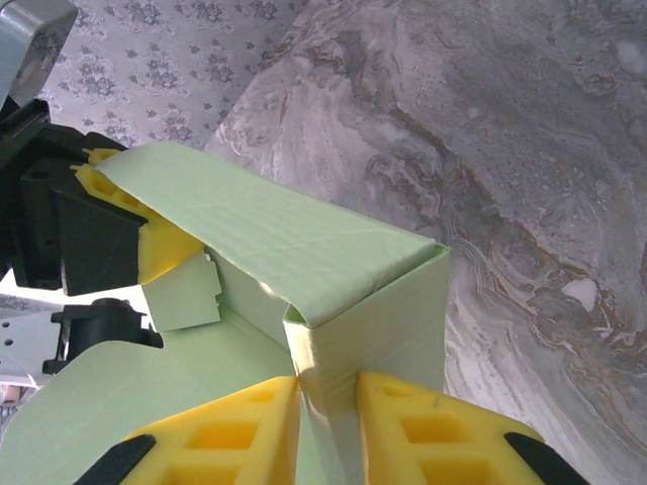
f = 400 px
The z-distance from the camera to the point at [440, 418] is 7.1 centimeters.
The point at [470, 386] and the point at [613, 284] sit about 11.6 centimeters from each other.
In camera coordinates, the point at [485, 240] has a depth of 31.1 centimeters.
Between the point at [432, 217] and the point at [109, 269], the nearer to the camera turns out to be the point at [109, 269].
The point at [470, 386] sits 28.4 centimeters from the camera.
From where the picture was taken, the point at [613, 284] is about 25.2 centimeters away.
